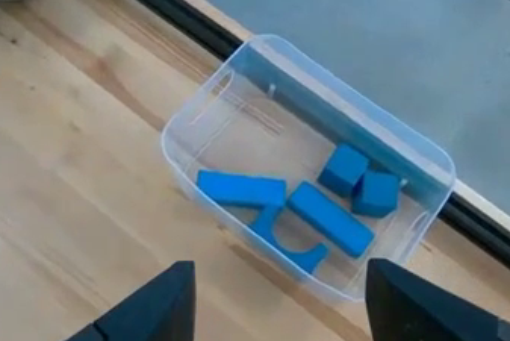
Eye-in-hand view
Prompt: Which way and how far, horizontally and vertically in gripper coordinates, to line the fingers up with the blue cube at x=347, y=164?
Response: Right: 8.0 centimeters, down: 6.8 centimeters

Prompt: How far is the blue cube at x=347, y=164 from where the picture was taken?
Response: 42.2 centimeters

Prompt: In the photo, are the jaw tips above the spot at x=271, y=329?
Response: Yes

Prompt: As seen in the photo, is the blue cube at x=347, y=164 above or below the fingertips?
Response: Above

